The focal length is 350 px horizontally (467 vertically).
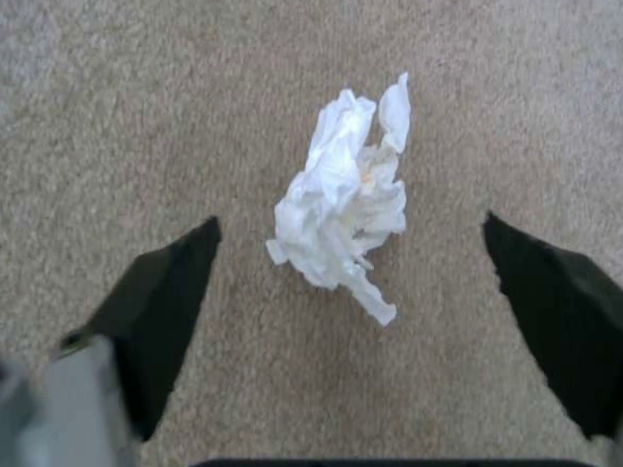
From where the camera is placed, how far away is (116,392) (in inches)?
2.71

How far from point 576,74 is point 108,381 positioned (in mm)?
280

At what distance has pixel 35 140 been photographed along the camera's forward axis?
0.166m

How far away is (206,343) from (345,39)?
148 mm

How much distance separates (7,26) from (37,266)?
0.100 m

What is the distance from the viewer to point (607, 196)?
0.199m

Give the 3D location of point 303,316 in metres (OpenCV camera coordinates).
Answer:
(-0.004, 0.029, 0.160)

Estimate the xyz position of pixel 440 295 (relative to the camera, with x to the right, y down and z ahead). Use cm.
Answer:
(6.5, 2.3, 17.1)

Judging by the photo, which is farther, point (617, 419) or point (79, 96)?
point (79, 96)

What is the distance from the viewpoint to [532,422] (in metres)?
0.161

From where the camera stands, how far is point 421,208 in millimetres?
182

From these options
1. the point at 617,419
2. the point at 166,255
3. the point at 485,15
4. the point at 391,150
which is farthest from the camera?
the point at 485,15

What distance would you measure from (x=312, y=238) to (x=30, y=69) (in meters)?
0.158

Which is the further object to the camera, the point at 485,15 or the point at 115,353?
the point at 485,15

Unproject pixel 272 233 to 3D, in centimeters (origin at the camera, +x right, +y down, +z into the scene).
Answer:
(-1.9, 0.0, 16.8)

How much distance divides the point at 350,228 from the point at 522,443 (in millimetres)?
115

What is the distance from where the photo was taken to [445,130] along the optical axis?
7.72 inches

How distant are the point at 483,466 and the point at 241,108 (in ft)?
0.546

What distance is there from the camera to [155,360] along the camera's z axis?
82 millimetres

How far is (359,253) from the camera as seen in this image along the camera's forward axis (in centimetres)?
14.3

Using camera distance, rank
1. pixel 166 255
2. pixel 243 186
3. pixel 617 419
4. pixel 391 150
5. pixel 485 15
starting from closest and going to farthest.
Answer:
pixel 617 419
pixel 166 255
pixel 391 150
pixel 243 186
pixel 485 15

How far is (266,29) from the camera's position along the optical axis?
19.8 centimetres

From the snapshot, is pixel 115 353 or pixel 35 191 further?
pixel 35 191
